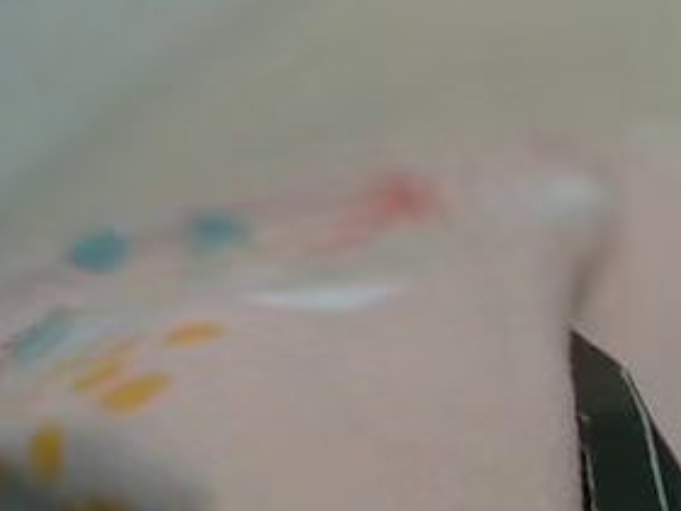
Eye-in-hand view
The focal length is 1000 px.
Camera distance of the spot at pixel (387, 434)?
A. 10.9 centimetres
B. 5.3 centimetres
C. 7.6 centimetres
C
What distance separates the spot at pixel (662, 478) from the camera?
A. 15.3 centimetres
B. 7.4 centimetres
B
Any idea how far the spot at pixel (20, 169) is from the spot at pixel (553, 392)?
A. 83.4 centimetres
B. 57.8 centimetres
A
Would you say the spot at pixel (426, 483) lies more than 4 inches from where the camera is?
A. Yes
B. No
B
